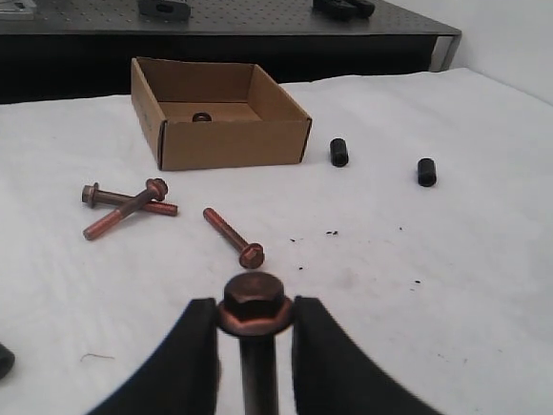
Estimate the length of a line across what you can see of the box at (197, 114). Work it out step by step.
True size ≈ 16.9 cm
Edges: (137, 114), (306, 114)
Size in the image = 306 - 137 = 169 px
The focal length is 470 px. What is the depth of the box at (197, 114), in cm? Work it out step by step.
Distance from the camera = focal length · true size / size in the image = 470 · 16.9 / 169 = 47.0 cm
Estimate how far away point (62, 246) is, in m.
0.325
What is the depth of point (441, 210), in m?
0.446
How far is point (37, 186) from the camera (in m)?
0.377
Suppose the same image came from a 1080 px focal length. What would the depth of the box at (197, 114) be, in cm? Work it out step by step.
Distance from the camera = focal length · true size / size in the image = 1080 · 16.9 / 169 = 108.0 cm
